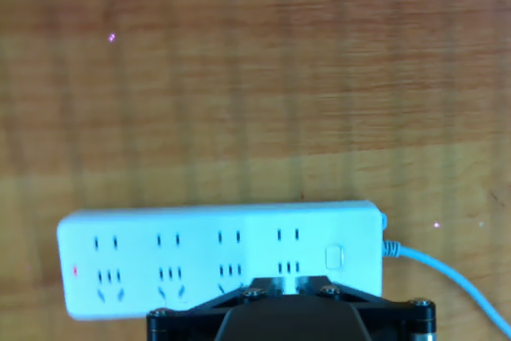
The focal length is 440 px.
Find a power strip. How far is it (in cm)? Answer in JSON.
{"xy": [150, 259], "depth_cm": 30.7}
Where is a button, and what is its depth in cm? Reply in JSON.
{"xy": [333, 251], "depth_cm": 31.8}
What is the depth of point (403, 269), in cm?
35.5
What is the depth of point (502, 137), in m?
0.34
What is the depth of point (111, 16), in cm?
30.3
